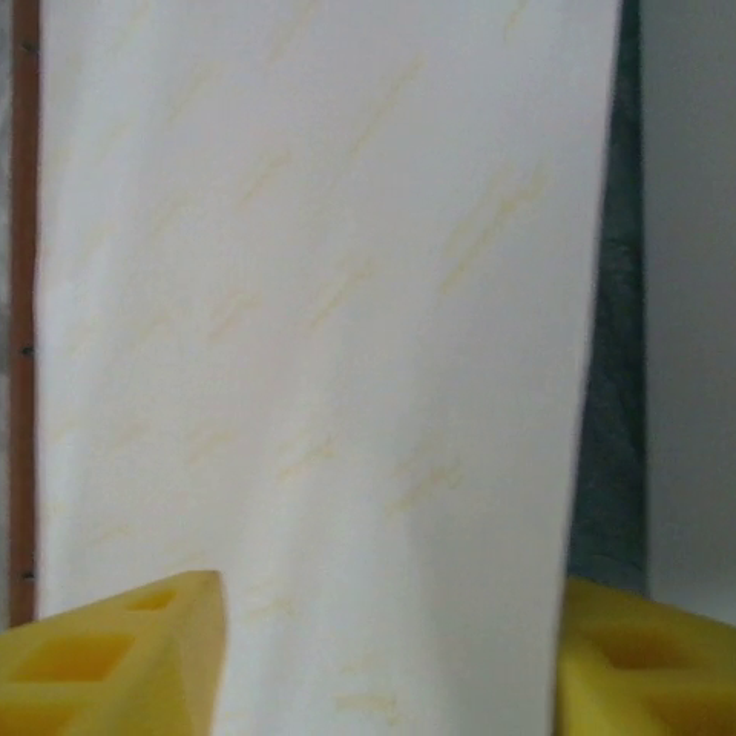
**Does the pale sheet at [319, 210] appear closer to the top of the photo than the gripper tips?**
Yes.

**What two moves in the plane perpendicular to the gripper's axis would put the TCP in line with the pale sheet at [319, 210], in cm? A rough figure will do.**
Shift 1 centimetre left and 4 centimetres up.

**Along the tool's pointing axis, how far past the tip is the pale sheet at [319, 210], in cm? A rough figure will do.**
Something like 11 centimetres.

